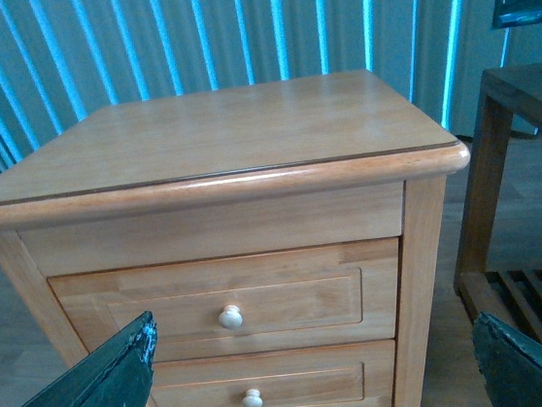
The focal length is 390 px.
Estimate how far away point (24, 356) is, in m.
0.894
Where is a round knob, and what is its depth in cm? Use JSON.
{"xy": [229, 319], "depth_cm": 41.4}
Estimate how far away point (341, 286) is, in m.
0.411
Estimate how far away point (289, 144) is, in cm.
38.2
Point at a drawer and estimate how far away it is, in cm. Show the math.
Position in the image: (330, 294)
Edges: (74, 325), (396, 287)
Size in the image = √((396 - 74)² + (325 - 287)²) = 324 px
Physical size ≈ 36.7 cm
Distance = focal length × physical size / size in the image = 390 × 36.7 / 324 = 44.2 cm
